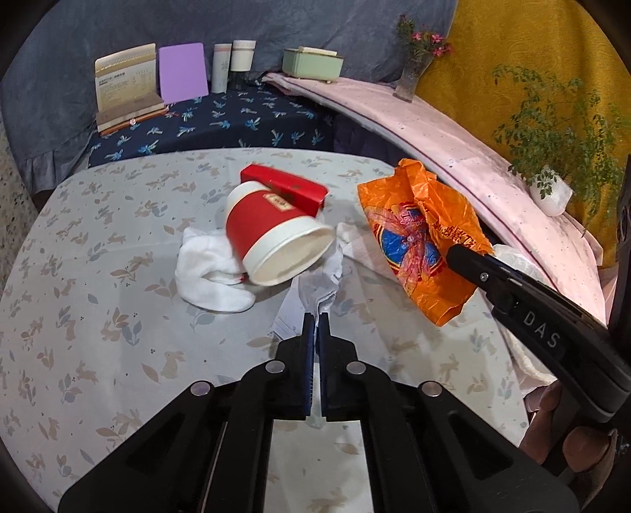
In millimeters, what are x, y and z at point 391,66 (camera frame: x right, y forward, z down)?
(368, 873, -928)

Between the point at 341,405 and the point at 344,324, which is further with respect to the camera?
the point at 344,324

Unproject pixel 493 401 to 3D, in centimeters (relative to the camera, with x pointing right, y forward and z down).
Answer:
(18.5, 16.8, 15.1)

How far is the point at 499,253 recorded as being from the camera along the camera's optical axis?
1.011ft

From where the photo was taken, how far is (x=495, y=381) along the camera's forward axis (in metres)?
0.18

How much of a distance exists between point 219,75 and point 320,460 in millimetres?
953

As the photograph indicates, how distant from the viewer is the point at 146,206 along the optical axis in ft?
0.79

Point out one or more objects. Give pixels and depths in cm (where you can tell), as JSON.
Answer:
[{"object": "floral table", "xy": [79, 315]}, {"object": "crumpled white paper", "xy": [317, 291], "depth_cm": 15.6}, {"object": "calendar", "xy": [126, 83]}, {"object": "red box", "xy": [283, 187], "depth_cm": 22.1}, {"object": "purple card", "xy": [183, 72], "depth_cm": 51.6}, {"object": "white cloth", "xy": [209, 272], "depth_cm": 18.7}]

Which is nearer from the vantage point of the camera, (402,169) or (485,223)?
(402,169)

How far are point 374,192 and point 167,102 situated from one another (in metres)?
0.72

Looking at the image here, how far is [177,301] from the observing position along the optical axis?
0.594 ft

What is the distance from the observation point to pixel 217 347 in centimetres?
16.7

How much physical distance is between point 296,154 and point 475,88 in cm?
95.9

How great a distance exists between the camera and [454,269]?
13.8 centimetres

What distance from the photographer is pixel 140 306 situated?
168mm

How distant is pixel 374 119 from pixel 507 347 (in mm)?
528

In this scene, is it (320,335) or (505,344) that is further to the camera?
(505,344)

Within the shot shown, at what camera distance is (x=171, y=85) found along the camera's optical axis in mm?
511
